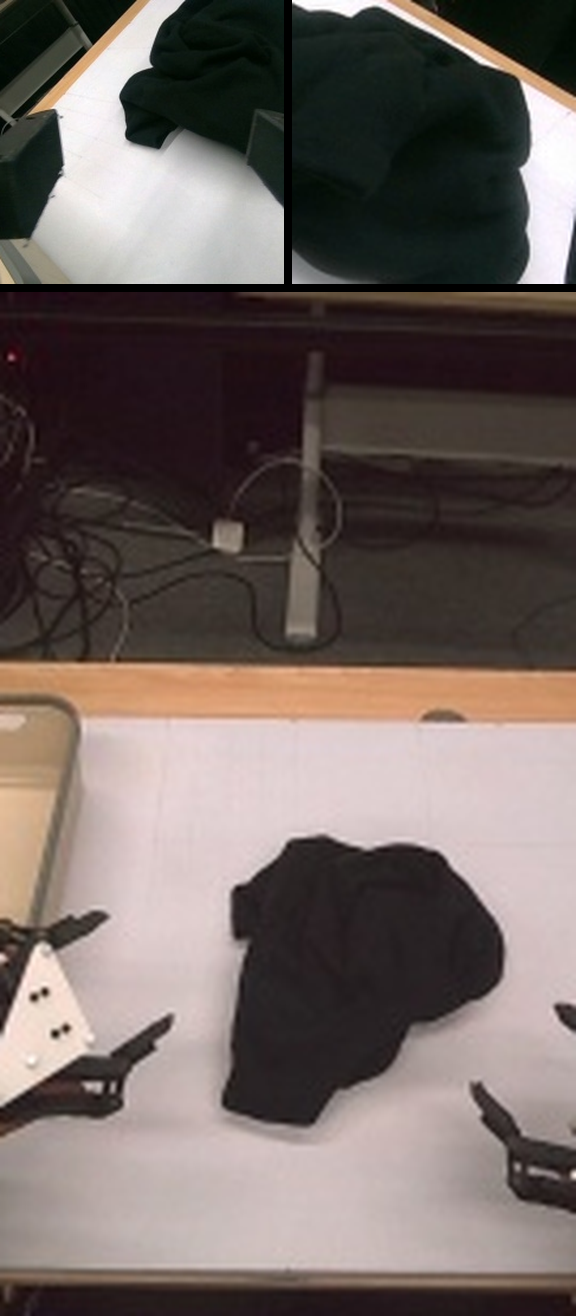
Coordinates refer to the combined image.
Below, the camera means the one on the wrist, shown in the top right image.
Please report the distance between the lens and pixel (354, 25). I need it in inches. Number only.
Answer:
9.7
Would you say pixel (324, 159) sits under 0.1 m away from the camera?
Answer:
nope
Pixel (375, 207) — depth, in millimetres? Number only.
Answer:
195
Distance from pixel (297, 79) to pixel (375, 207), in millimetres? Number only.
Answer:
57
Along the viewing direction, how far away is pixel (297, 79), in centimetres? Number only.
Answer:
19.7
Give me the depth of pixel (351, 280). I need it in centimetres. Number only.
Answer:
20.8
